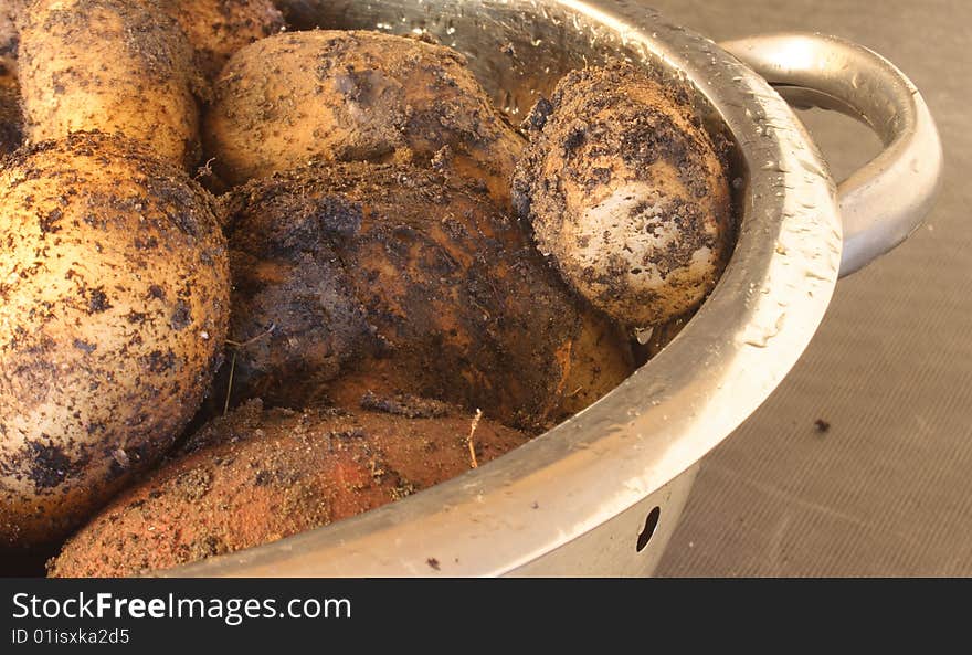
The camera sees the metal handle at (878, 108) at a depth of 30 cm.
The small twig at (230, 384) sits 28 cm from the camera.
